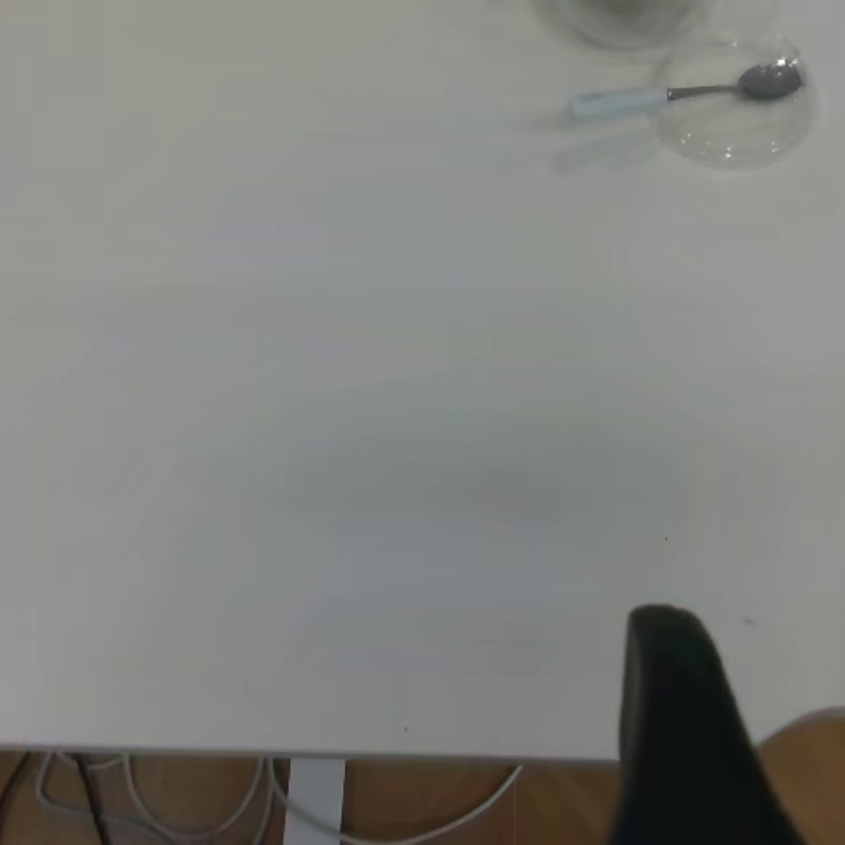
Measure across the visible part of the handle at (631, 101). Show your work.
Real size: about 5.4 cm
Opposite edges: (567, 108), (667, 98)
Size in pixels = sqrt((667 - 567)^2 + (108 - 98)^2) = 100 px
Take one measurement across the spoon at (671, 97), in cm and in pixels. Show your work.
Real size: about 12.5 cm
Opposite edges: (570, 116), (799, 75)
Size in pixels = sqrt((799 - 570)^2 + (116 - 75)^2) = 233 px
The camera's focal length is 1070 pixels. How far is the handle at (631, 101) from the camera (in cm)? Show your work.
Depth = focal length * real size / size in pixels = 1070 * 5.4 / 100 = 57.8 cm
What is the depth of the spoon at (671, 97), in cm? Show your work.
Depth = focal length * real size / size in pixels = 1070 * 12.5 / 233 = 57.4 cm
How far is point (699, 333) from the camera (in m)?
0.522
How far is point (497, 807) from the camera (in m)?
1.174
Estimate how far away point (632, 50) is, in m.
0.598
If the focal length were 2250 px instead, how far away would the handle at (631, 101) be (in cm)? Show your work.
Depth = focal length * real size / size in pixels = 2250 * 5.4 / 100 = 121.5 cm
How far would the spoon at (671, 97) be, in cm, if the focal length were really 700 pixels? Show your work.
Depth = focal length * real size / size in pixels = 700 * 12.5 / 233 = 37.6 cm
